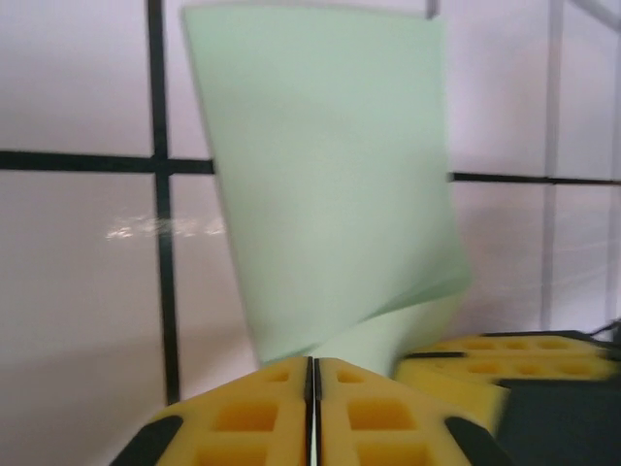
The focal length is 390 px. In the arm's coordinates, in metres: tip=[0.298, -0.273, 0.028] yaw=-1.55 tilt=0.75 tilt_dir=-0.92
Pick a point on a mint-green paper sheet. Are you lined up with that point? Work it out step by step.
Mint-green paper sheet: pixel (322, 97)
Spot straight below the gripper: (272, 352)
Offset right in the picture: about 0.017 m
Offset up in the picture: about 0.074 m
Picture right, in the arm's axes = (cos(yaw), sin(yaw)) = (cos(-1.55), sin(-1.55)) = (0.021, -1.000)
Picture up, in the arm's axes = (-sin(yaw), cos(yaw)) = (1.000, 0.021)
Move = offset right * picture right + offset up * picture up = 0.017 * (0.021, -1.000) + 0.074 * (1.000, 0.021) = (0.074, -0.015) m
Goal = tip + move = (0.298, -0.273) + (0.074, -0.015) = (0.372, -0.288) m
Distance to move = sqrt(0.074^2 + (-0.015)^2) = 0.076 m
Lined up (within 0.02 m)? 0.076 >= 0.02, so no
